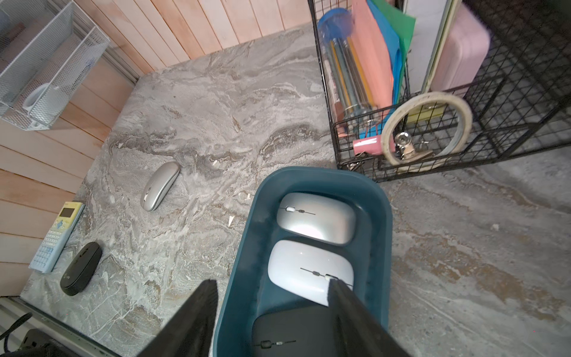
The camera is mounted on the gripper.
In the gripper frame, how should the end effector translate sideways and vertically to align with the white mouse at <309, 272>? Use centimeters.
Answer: Right: 4.2 centimeters and down: 12.1 centimeters
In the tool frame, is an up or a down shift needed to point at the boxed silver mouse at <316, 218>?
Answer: Down
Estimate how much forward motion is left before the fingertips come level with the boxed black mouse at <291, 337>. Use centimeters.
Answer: ~6.5 centimeters
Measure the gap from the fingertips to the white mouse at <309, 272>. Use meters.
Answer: ~0.167 meters
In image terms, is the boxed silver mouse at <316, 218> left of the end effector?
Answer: Nope
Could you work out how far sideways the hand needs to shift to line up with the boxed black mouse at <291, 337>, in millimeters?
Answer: Right: 18 millimeters
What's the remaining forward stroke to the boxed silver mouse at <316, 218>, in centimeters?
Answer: ~15.5 centimeters
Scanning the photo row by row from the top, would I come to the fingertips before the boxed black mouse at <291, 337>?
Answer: Yep
